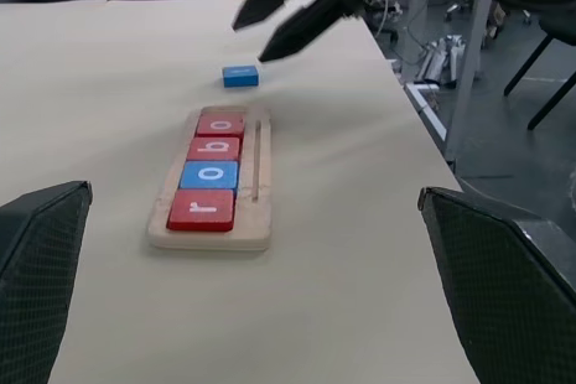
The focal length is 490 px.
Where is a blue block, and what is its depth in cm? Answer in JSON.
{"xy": [201, 175], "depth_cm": 27.1}
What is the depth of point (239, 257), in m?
0.23
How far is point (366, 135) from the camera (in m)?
0.34
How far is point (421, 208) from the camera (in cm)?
10.7
